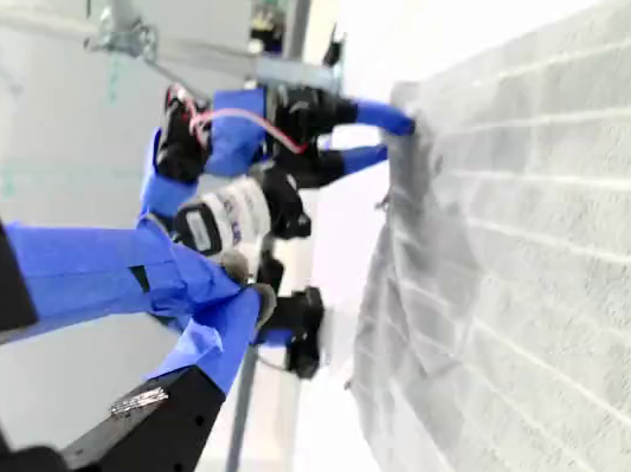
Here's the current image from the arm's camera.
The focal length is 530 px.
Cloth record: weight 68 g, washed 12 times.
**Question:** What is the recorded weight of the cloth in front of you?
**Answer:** 68 g

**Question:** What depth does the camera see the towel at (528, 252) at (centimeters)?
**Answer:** 22.1 centimeters.

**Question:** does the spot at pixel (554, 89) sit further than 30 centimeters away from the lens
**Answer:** No.

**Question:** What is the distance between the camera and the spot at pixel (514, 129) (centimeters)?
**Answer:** 23.8 centimeters.

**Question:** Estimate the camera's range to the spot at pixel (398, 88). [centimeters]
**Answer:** 37.0 centimeters.

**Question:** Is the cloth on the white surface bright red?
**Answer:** No, the cloth is grey with pale stripes.

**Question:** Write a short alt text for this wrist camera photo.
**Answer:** Robot arm with blue-covered fingers beside a striped grey cloth

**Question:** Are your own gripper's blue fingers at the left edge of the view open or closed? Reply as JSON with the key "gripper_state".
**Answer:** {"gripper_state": "closed"}

